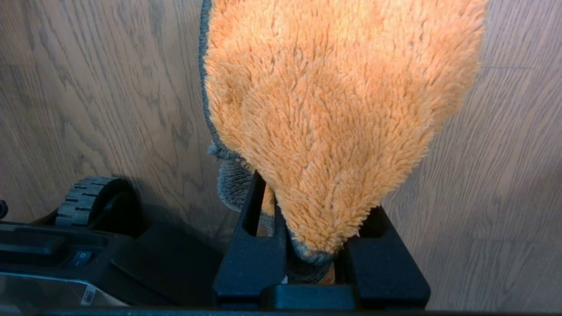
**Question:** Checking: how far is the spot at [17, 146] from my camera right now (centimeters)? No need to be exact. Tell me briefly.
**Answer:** Approximately 51 cm.

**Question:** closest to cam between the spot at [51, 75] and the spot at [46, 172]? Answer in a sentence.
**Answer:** It's the spot at [51, 75].

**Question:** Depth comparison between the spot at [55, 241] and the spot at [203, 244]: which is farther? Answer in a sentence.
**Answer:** The farther one is the spot at [203, 244].

